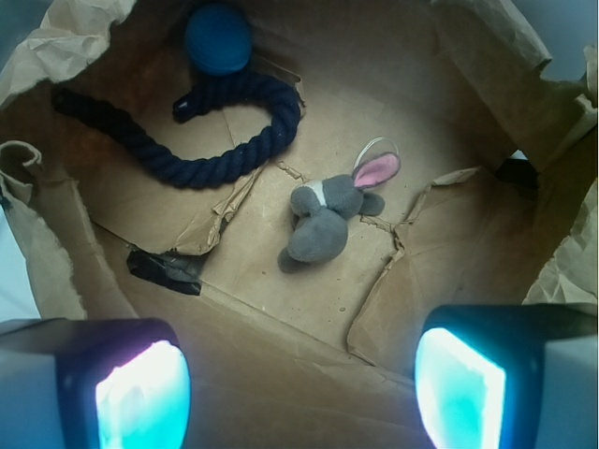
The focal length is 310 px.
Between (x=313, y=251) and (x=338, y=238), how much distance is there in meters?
0.019

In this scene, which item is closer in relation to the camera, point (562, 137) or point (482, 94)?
point (562, 137)

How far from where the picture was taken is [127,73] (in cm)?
18.9

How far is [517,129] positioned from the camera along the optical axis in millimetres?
154

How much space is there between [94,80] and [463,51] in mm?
207

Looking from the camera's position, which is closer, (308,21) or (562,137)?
(562,137)

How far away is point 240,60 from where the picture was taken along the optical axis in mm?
185

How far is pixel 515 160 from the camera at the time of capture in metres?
0.193

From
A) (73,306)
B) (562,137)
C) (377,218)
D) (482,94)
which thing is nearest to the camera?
(73,306)

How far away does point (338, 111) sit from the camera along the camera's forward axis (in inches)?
8.35

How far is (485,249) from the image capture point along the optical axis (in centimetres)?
20.0

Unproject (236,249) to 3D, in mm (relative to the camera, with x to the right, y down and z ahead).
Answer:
(-32, 13, 202)

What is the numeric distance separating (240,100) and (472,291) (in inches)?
7.95

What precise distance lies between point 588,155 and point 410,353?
145 mm

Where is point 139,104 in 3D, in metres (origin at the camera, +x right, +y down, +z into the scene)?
(-0.098, -0.084, 0.203)

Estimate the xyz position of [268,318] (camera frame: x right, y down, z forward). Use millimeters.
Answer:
(-11, 58, 200)

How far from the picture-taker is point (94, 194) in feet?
0.655

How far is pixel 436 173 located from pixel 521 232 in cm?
6.5

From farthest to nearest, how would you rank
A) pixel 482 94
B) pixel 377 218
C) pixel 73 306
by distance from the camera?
pixel 377 218 → pixel 482 94 → pixel 73 306

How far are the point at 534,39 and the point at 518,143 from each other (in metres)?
0.056

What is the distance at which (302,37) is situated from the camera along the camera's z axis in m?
0.201

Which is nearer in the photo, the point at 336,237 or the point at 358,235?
the point at 336,237

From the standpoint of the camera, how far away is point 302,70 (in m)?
0.210
